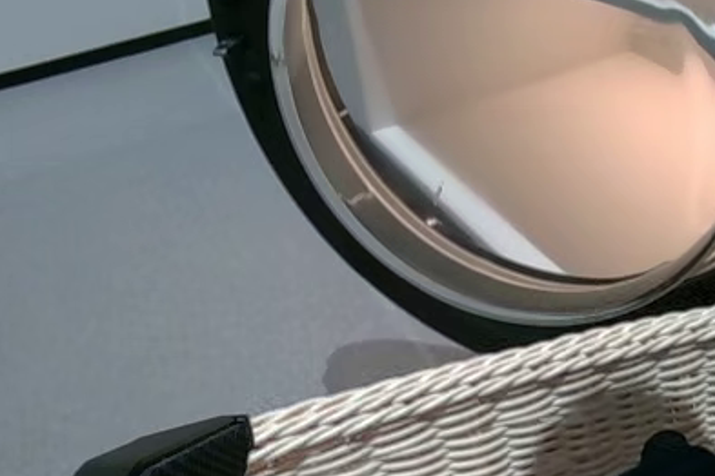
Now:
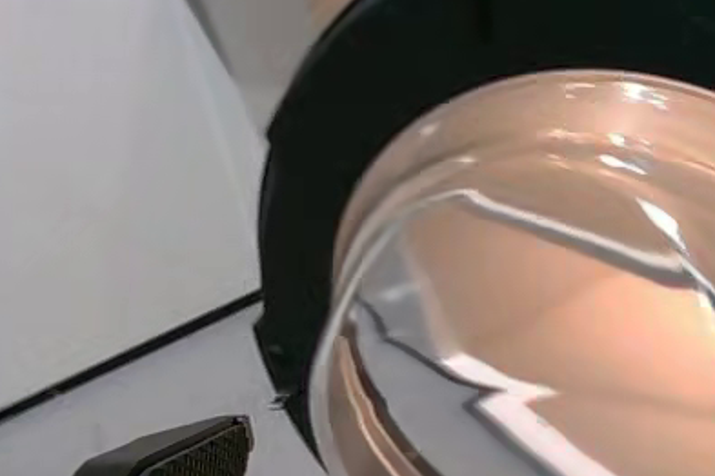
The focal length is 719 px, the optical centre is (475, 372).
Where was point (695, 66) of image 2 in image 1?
out of view
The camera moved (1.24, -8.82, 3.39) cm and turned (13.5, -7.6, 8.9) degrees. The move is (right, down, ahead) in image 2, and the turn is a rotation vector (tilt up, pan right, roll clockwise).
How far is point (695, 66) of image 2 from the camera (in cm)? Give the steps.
Match in image 1: out of view, so can't triangulate
Depth: about 23.6 cm
